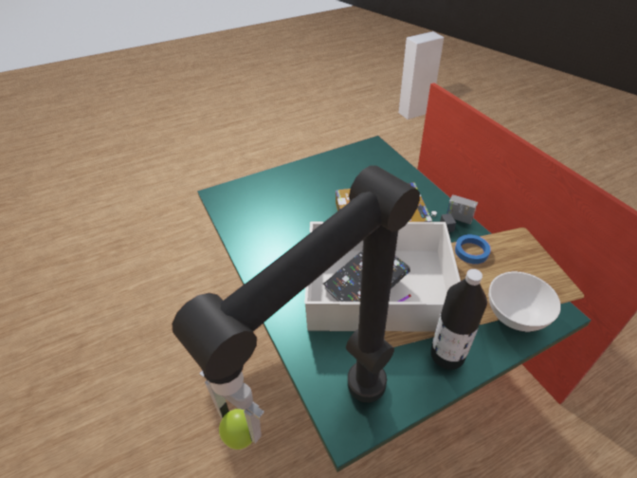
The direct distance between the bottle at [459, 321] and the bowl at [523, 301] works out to 37.8 centimetres.
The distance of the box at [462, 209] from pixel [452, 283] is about 34.8 centimetres.
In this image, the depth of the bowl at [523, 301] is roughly 120.2 centimetres.
